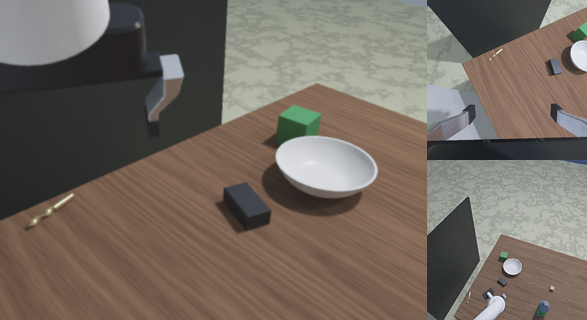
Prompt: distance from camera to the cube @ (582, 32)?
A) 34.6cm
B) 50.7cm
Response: A) 34.6cm

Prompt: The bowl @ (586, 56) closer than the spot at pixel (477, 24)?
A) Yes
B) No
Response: A) Yes

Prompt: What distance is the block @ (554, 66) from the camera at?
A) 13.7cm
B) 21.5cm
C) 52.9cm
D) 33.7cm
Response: D) 33.7cm

